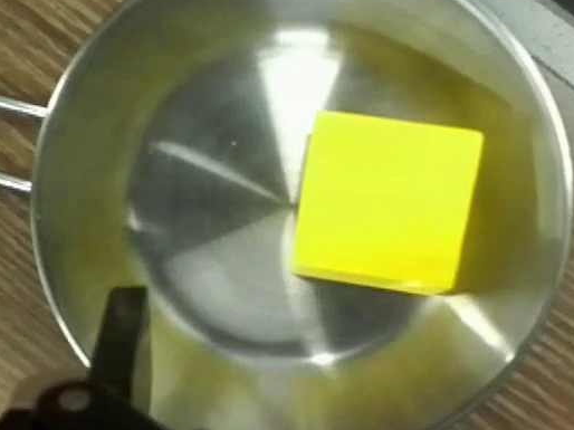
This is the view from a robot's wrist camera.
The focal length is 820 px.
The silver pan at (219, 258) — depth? About 23 centimetres.
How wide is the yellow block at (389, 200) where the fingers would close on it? About 4 centimetres.
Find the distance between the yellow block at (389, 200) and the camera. About 20 centimetres.
